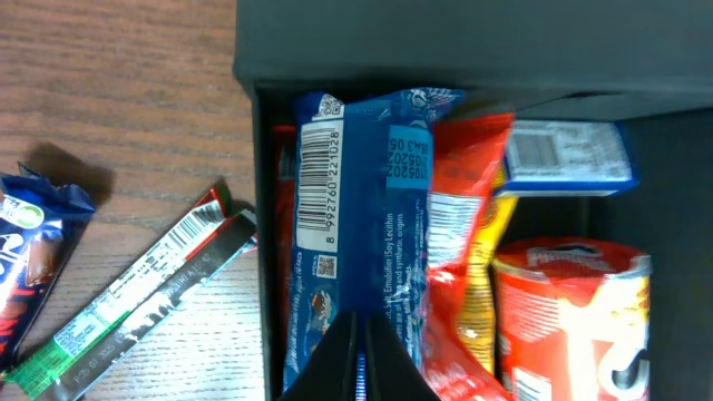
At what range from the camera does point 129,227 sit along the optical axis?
181 millimetres

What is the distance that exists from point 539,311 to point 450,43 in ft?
0.404

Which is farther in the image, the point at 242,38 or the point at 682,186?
the point at 682,186

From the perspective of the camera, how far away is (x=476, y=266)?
174 mm

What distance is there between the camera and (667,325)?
0.180 m

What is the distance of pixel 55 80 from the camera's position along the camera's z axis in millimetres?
169

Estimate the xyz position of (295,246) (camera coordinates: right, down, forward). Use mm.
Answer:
(-20, 14, 112)

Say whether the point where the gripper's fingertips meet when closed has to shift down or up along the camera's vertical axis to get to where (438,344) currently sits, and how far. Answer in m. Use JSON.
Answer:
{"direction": "down", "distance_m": 0.020}

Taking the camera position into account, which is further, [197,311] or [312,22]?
[197,311]

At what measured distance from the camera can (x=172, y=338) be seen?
0.626ft

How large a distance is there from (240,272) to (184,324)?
0.040 metres

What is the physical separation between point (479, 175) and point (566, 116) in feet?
0.251

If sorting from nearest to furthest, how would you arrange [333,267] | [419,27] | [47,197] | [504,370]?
[333,267], [419,27], [47,197], [504,370]

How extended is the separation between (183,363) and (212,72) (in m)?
0.154

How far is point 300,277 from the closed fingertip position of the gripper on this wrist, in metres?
0.024

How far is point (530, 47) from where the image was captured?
0.129 metres

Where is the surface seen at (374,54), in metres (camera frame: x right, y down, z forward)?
(0.005, -0.048, 0.118)

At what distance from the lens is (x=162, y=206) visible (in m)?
0.183

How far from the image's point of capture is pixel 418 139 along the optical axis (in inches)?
4.24

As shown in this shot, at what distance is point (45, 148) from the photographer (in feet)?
0.561

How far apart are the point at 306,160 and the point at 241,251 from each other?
8.6 cm

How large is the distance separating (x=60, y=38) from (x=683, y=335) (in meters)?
0.329

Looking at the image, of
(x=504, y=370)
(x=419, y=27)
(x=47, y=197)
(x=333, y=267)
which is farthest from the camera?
(x=504, y=370)

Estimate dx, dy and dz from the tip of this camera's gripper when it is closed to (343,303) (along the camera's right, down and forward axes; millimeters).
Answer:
(-3, -5, 4)

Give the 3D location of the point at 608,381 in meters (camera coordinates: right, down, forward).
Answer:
(0.112, 0.081, 0.160)

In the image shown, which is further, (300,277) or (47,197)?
(47,197)

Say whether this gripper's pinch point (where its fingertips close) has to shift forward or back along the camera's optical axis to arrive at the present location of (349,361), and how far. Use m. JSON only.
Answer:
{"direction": "back", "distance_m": 0.028}
